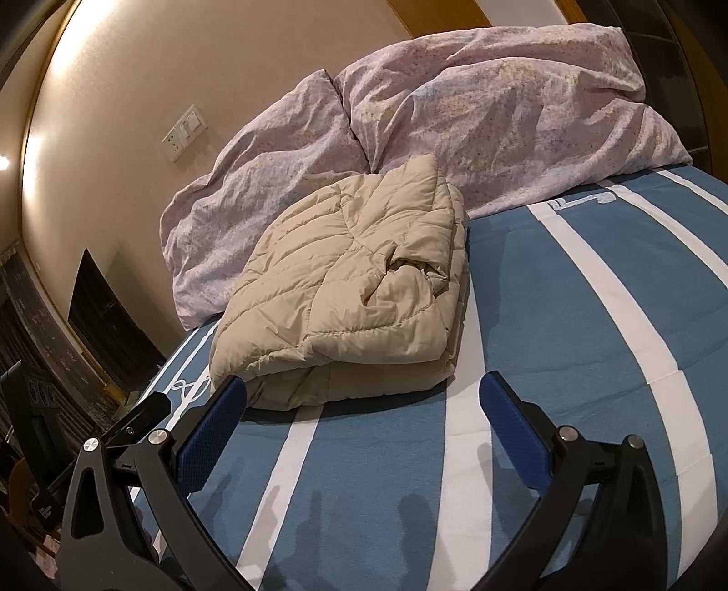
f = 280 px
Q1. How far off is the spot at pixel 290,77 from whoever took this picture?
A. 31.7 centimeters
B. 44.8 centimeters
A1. B

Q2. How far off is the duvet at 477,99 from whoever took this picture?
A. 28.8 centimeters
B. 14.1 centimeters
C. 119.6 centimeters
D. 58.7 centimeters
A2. A

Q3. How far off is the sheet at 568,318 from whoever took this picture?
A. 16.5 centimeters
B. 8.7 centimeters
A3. A

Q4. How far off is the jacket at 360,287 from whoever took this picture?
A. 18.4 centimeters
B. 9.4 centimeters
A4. A

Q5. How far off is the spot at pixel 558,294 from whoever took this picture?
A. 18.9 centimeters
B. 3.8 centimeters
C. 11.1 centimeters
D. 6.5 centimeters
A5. A

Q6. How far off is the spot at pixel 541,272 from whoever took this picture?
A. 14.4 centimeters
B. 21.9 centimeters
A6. B

